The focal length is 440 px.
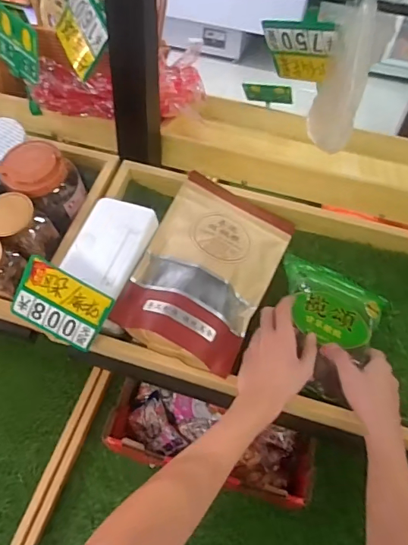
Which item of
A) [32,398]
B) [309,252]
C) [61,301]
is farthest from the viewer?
[32,398]

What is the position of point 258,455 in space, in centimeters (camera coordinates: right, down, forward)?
(10.9, 36.1, 86.6)

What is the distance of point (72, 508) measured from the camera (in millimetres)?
854

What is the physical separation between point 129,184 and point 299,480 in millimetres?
646

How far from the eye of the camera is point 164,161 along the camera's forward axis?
855 mm

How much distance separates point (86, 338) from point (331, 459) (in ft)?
1.961

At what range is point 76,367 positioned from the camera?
0.970 m

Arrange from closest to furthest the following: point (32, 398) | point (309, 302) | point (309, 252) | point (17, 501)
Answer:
1. point (309, 302)
2. point (309, 252)
3. point (17, 501)
4. point (32, 398)

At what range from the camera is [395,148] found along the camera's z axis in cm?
112.0

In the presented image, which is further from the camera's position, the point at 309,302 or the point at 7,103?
the point at 7,103

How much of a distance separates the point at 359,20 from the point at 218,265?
0.352 metres

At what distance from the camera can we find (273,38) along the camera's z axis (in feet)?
2.000

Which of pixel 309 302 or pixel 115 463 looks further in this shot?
pixel 115 463

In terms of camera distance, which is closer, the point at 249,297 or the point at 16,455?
the point at 249,297

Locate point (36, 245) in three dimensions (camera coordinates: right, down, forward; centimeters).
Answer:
(-24.7, -4.0, 64.3)

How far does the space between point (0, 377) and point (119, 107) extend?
65.0cm

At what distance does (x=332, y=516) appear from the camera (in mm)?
867

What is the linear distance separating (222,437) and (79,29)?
0.652 metres

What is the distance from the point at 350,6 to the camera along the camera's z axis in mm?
532

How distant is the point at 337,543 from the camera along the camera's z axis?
84.9cm

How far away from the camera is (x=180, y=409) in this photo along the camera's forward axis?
2.989 feet

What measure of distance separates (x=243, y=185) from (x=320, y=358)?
0.370 meters

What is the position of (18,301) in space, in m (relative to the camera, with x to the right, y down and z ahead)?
(-0.242, 0.038, 0.571)
